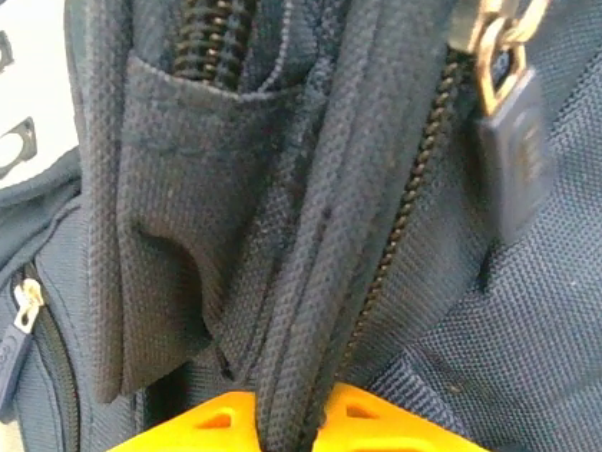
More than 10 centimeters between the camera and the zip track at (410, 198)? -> no
